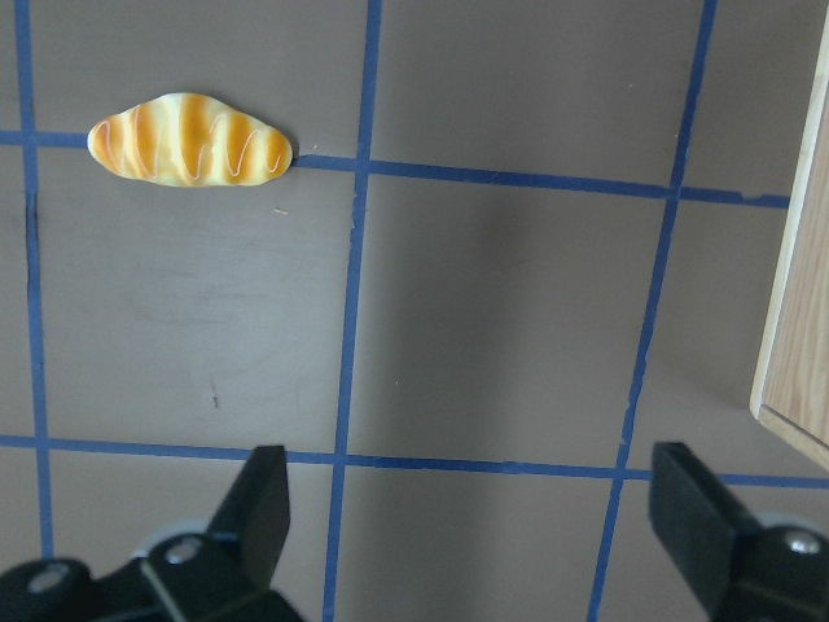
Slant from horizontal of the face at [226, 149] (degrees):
9 degrees
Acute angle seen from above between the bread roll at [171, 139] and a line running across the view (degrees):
0 degrees
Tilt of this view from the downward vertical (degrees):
14 degrees
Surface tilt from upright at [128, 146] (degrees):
76 degrees
